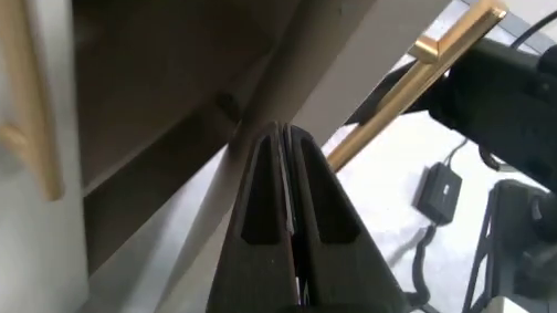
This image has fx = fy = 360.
which of pixel (475,118) and pixel (358,190) does the camera see from farther away pixel (358,190)
Work out how far pixel (168,121) is from the camera's viewpoint. Give it in m. 0.400 m
What's the distance to pixel (411,226) from the camera position? Give it in m. 1.012 m
Can you estimate how far pixel (411,226) is from pixel (168,121)? Give it in m. 0.816 m
how far away is pixel (525,163) from the camera in this shot
Give it in m. 0.194 m
What's the distance to pixel (109,157) from the camera position? Give it in m. 0.344 m
Range to pixel (442,189)? Give it in m. 1.089 m
